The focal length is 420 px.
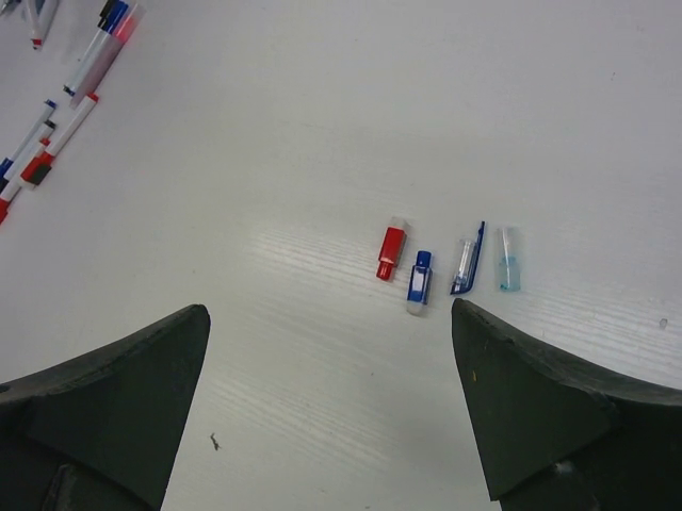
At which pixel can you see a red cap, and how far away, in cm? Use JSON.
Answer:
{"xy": [391, 253], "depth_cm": 27.1}

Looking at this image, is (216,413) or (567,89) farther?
(216,413)

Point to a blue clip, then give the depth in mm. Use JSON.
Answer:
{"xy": [467, 261], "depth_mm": 264}

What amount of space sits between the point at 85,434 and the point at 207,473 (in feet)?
0.81

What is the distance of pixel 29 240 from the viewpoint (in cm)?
39.1

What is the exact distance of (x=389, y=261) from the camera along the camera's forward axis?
271 millimetres

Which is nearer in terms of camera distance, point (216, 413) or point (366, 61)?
point (216, 413)

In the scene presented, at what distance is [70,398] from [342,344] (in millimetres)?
214

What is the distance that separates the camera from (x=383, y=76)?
1.025 ft

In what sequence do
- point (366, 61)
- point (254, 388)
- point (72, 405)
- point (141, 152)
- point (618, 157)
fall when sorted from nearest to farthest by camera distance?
point (72, 405), point (618, 157), point (254, 388), point (366, 61), point (141, 152)

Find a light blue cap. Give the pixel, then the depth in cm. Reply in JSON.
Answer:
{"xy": [507, 275], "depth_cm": 25.1}

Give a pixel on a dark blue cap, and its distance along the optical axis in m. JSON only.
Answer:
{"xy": [419, 282], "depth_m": 0.263}

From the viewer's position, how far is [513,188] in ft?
0.88

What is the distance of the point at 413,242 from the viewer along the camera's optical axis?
280mm

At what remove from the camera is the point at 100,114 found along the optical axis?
1.303 ft

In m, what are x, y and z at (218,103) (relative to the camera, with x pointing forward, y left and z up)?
(0.355, 0.105, 0.131)

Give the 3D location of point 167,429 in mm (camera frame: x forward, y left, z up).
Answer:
(114, 48, -47)

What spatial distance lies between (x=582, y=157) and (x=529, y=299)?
9.5cm

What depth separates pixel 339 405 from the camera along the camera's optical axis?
27.3 centimetres

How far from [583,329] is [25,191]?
0.49 meters

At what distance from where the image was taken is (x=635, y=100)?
0.26 m
